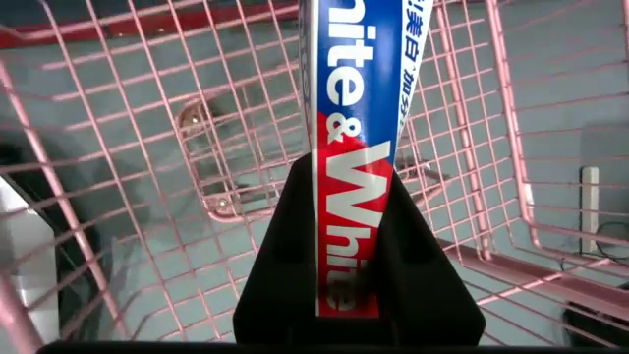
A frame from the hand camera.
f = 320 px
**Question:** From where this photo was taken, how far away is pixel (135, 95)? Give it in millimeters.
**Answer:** 787

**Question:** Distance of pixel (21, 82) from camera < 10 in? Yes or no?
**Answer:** No

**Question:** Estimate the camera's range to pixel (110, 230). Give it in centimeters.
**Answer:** 79.3

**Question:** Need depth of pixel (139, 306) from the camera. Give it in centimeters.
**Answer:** 84.0

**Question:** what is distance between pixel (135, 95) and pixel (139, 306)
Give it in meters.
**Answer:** 0.547

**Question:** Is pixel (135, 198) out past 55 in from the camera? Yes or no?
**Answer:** No

